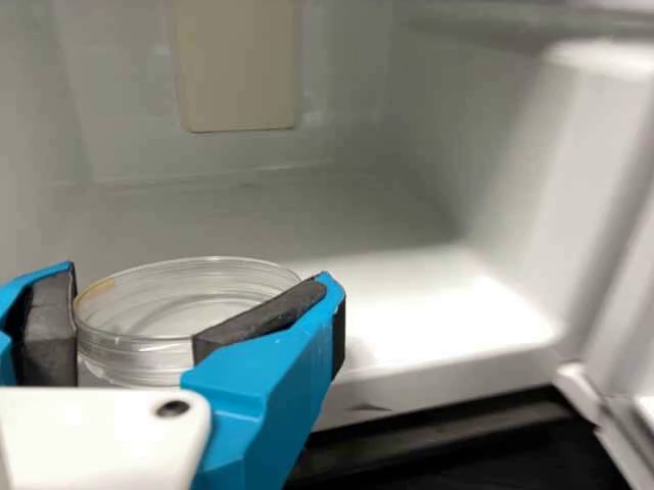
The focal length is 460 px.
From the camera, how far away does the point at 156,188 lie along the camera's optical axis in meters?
0.45

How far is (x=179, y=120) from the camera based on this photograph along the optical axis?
0.43 m

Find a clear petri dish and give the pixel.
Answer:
(184,305)

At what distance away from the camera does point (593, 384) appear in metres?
0.25

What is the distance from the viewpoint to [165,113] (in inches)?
16.62

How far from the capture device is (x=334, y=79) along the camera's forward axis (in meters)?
0.44

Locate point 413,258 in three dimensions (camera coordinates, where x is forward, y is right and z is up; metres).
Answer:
(0.355, 0.070, -0.013)

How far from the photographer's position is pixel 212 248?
0.36 m

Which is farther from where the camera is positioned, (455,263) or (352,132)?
(352,132)

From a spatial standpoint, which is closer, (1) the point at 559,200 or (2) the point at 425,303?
(1) the point at 559,200

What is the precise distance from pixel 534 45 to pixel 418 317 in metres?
0.17

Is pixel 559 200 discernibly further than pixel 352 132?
No

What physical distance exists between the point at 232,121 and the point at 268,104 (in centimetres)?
3.8

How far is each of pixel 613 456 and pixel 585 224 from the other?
0.12 m

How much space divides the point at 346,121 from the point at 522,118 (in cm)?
21.6

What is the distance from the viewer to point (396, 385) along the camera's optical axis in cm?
25.0

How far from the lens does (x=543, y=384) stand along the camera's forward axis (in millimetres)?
280

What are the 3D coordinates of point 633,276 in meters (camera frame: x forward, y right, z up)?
(0.219, 0.147, -0.016)
